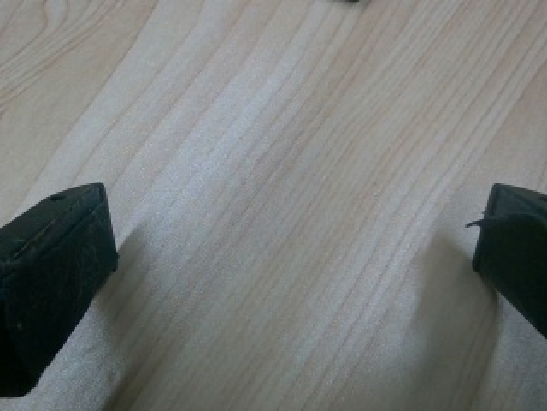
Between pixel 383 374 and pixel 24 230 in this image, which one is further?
pixel 383 374

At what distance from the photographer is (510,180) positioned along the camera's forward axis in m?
0.107

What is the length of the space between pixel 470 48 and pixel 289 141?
0.237 ft

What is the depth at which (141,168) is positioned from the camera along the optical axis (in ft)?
0.349

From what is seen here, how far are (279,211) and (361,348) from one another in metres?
0.040

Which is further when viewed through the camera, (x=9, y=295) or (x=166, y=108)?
(x=166, y=108)

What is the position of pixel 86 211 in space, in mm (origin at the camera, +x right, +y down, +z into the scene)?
(-38, 1, 74)

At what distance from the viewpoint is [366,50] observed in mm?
124

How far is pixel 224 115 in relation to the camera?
11.3 cm

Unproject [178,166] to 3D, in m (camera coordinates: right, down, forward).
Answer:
(-0.027, -0.011, 0.107)

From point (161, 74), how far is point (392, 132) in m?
0.075

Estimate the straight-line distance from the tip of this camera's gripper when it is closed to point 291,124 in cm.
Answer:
2.7

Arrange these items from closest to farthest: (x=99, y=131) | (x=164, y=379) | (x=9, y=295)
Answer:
(x=9, y=295), (x=164, y=379), (x=99, y=131)

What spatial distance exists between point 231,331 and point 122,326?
2.7 centimetres

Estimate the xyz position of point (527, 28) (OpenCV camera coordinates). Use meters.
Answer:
(0.089, -0.062, 0.129)

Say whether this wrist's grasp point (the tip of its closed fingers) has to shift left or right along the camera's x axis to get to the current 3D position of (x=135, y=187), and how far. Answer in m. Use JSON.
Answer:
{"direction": "left", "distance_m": 0.048}

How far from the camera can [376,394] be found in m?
0.085

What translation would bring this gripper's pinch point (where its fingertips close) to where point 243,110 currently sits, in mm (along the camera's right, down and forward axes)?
(-18, -31, 3)

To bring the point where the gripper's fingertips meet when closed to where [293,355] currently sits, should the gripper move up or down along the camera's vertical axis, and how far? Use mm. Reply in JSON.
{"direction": "down", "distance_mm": 34}

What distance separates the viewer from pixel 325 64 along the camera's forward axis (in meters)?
0.121

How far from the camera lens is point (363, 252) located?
0.098 meters

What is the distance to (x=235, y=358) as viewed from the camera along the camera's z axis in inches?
3.45

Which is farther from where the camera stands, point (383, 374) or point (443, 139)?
point (443, 139)

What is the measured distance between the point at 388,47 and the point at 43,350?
126mm

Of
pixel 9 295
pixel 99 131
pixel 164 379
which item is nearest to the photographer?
pixel 9 295

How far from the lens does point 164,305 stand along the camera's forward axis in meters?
0.092

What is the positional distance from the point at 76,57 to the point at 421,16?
0.391ft
